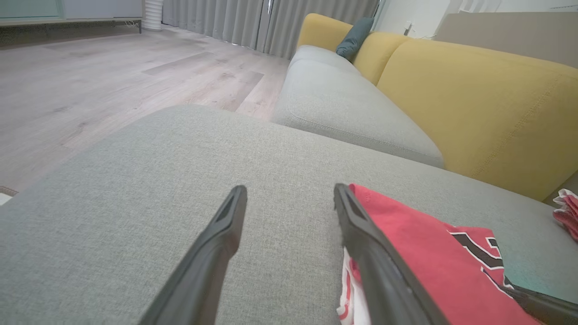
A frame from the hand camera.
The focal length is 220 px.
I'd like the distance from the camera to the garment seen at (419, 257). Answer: 0.197 m
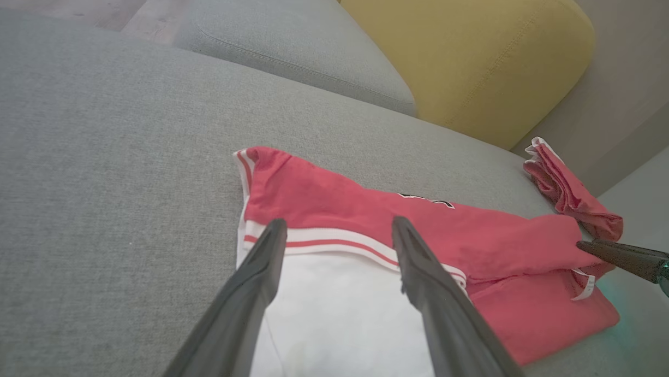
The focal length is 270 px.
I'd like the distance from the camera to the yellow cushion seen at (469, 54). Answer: 0.640 m
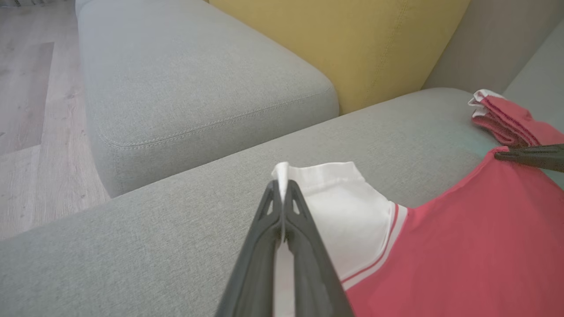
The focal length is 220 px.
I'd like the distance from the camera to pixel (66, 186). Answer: 0.667 m
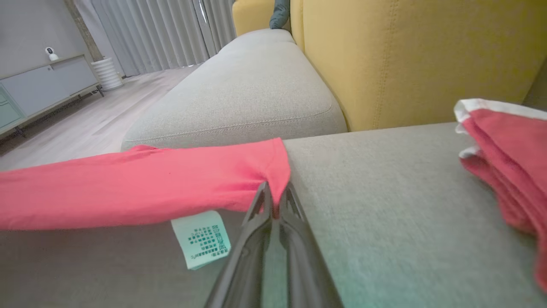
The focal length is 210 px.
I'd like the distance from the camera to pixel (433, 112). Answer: 0.376 m
